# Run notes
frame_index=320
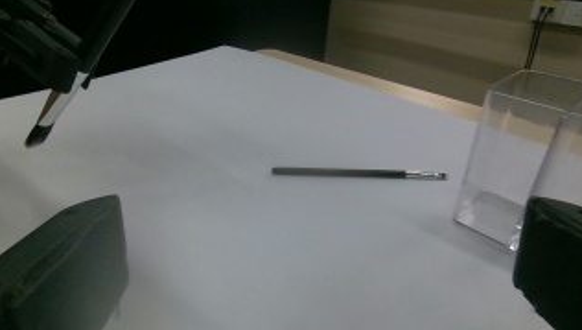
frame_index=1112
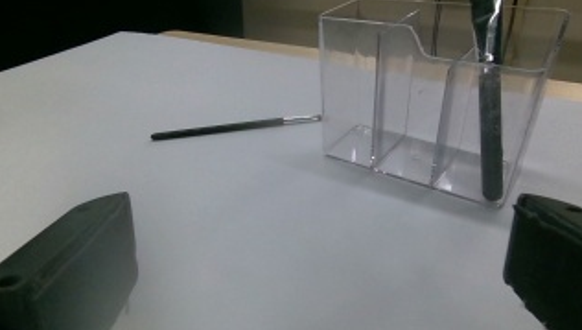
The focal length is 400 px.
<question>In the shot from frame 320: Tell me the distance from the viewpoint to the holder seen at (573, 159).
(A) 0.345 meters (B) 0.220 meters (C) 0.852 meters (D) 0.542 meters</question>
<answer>(B) 0.220 meters</answer>
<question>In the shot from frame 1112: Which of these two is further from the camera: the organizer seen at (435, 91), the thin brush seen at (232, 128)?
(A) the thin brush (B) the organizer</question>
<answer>(A) the thin brush</answer>
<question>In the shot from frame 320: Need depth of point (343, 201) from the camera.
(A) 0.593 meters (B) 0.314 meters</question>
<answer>(B) 0.314 meters</answer>
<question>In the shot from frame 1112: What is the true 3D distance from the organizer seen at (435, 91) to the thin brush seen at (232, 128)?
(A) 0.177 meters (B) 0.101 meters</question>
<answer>(A) 0.177 meters</answer>
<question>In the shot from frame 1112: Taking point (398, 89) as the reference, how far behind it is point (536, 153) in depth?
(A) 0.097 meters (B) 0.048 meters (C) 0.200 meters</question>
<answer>(B) 0.048 meters</answer>
